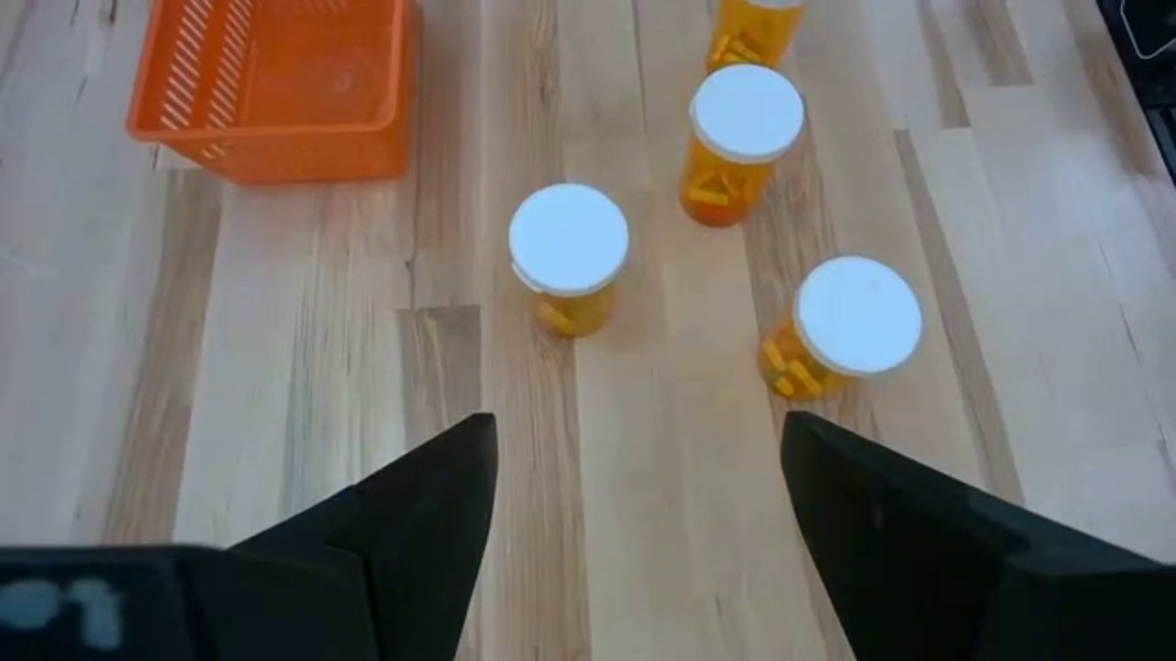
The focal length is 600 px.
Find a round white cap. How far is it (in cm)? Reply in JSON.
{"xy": [859, 314], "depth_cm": 21.4}
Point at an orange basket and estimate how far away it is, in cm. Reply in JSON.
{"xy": [276, 83], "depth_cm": 31.9}
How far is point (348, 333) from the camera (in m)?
0.278
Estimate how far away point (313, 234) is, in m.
0.294
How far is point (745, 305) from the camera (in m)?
0.286
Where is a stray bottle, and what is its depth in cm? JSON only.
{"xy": [745, 107], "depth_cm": 24.2}
